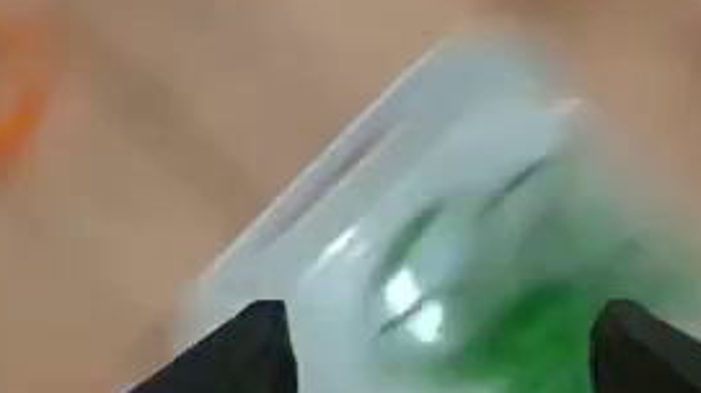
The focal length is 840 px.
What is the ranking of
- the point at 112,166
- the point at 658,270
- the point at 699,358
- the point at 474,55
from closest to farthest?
the point at 699,358, the point at 658,270, the point at 474,55, the point at 112,166

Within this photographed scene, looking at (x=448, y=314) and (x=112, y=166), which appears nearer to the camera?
(x=448, y=314)

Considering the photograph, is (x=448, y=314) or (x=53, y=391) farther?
(x=53, y=391)

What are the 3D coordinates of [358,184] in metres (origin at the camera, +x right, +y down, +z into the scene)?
(0.003, -0.005, 0.333)

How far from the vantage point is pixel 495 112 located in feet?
1.049

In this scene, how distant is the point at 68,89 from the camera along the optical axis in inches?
14.46

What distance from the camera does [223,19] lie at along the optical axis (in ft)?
1.153

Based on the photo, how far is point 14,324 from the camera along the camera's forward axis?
369mm

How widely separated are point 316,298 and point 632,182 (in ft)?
0.419

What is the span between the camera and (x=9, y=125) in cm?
37.3

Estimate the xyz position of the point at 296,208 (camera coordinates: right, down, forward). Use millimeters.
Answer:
(-21, 5, 340)

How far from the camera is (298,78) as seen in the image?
1.124 feet

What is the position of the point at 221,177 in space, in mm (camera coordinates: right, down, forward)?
(-53, -8, 349)

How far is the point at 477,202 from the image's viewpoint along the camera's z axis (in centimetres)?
31.8

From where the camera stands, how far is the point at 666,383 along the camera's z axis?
84 millimetres

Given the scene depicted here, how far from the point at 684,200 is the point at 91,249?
0.240 meters

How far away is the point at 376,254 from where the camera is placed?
326mm

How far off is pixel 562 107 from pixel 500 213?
4.6cm

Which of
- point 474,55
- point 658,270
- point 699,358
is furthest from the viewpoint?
point 474,55

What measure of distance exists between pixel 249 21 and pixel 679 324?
0.671 feet

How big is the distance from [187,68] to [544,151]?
0.494 feet

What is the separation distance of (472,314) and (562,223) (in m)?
0.048
